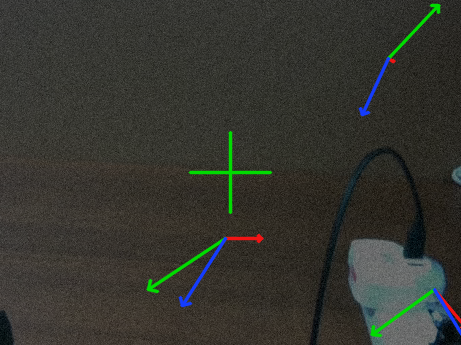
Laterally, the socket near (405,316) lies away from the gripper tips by 0.141 m right.
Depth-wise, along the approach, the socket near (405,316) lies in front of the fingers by 0.192 m.
